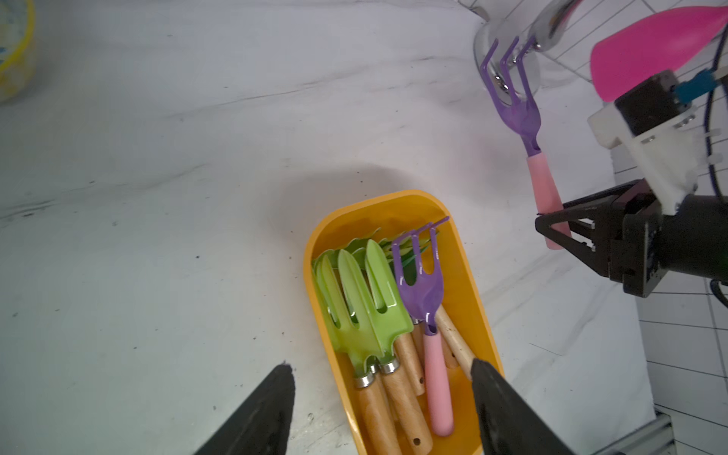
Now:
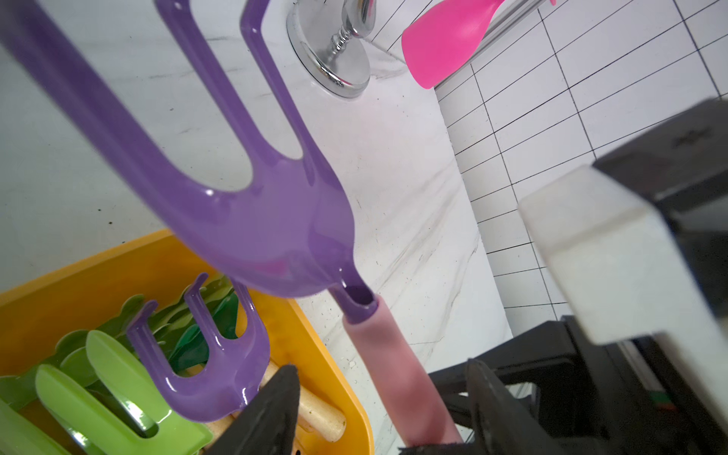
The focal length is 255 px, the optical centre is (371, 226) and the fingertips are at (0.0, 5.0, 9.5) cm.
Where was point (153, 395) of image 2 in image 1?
[388, 289]
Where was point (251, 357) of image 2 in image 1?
[432, 291]
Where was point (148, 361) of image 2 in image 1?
[394, 265]
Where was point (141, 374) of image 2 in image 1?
[387, 273]
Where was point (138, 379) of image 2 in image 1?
[384, 276]
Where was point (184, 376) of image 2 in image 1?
[406, 283]
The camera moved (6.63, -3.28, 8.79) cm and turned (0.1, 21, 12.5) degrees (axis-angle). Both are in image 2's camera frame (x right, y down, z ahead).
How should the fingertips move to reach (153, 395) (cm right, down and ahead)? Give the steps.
Match in image 1: (388, 289)
Lens distortion: small
Without the rotation = (388, 289) rotated by (-0.1, -21, -12.5) degrees = (307, 297)
Shift in x = 307 - 153 = 154 px
Pixels from centre = 307 - 371 = -64 px
Depth = (focal length * move right - pixels from centre * move ahead) / shift = (255 * 6.63 - (-64) * 8.79) / 154 = (1690.65 - (-562.56)) / 154 = 2253.21 / 154 = 14.6 cm
Right of the camera ≈ -12.6 cm
Down from the camera ≈ 9.1 cm
Offset = (right, down, depth) - fingertips = (-12.6, 9.1, 14.6) - (0.0, 5.0, 9.5) = (-12.6, 4.1, 5.1) cm
If I closed now, would that point be between the fingertips? no
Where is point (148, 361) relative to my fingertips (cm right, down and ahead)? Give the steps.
Match in image 1: (394, 265)
Lens distortion: small
Without the rotation = (394, 265) rotated by (-0.1, -21, -12.5) degrees = (308, 271)
Shift in x = 308 - 148 = 160 px
Pixels from centre = 308 - 371 = -63 px
Depth = (focal length * move right - pixels from centre * move ahead) / shift = (255 * 6.63 - (-63) * 8.79) / 160 = (1690.65 - (-553.77)) / 160 = 2244.42 / 160 = 14.0 cm
Right of the camera ≈ -12.3 cm
Down from the camera ≈ 7.0 cm
Offset = (right, down, depth) - fingertips = (-12.3, 7.0, 14.0) - (0.0, 5.0, 9.5) = (-12.3, 2.0, 4.5) cm
If I closed now, would that point be between the fingertips? no
